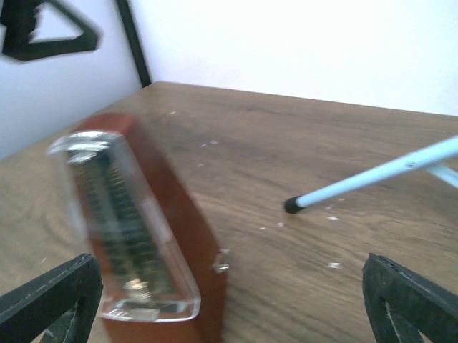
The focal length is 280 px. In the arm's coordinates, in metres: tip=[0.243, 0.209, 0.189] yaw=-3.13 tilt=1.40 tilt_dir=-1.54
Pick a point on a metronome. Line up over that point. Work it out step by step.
Metronome: at (158, 253)
Going straight down, the gripper lands: below the image
Error right in the image ~ -0.054 m
Error up in the image ~ 0.059 m
Image right, in the arm's axes = (cos(yaw), sin(yaw)) = (cos(-3.13), sin(-3.13)) = (-1.000, -0.012)
Image up, in the arm's axes = (-sin(yaw), cos(yaw)) = (0.012, -1.000)
Move = error right * image right + error up * image up = -0.054 * (-1.000, -0.012) + 0.059 * (0.012, -1.000) = (0.055, -0.058) m
Goal = tip + move = (0.243, 0.209) + (0.055, -0.058) = (0.298, 0.151) m
Distance to move = sqrt(0.055**2 + (-0.058)**2) = 0.080 m
Lined up before the move (within 0.02 m)? 0.080 >= 0.02, so no
